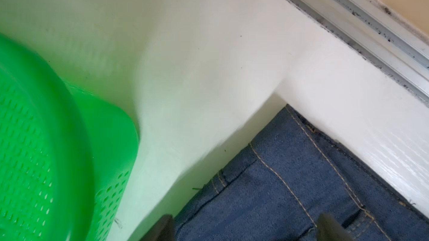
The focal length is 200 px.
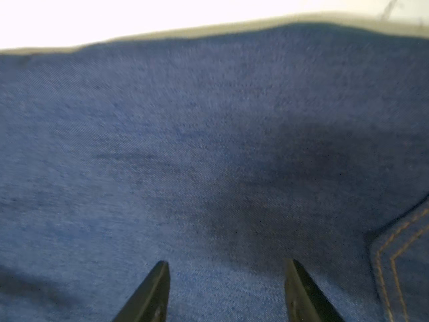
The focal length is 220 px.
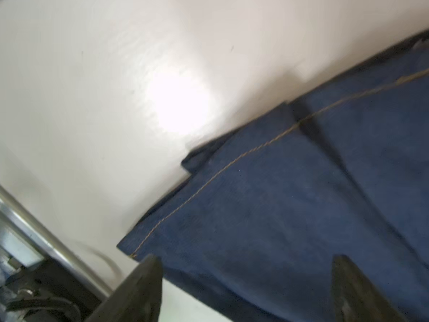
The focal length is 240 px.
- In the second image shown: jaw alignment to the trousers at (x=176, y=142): left: 2.9 cm / up: 2.7 cm
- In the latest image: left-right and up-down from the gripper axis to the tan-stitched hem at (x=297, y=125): right: 3.1 cm / up: 2.6 cm
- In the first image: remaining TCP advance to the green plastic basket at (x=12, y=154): 9.2 cm
